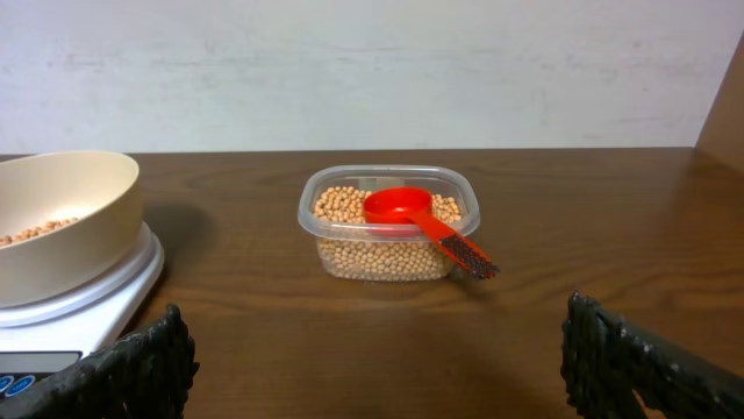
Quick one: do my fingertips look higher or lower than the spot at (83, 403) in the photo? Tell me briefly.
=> In the photo, the fingertips appear higher than the spot at (83, 403).
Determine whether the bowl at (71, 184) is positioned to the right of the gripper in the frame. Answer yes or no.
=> No.
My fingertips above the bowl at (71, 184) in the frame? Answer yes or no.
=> No.
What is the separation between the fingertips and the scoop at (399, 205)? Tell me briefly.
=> 26.3 centimetres in a straight line.
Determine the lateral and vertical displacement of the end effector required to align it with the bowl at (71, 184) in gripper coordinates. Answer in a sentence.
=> Move 28.9 centimetres left and 5.9 centimetres down.
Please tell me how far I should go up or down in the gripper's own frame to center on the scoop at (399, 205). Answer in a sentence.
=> It's 7.4 centimetres down in the gripper's frame.
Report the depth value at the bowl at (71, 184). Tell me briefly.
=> Depth: 36.1 centimetres.
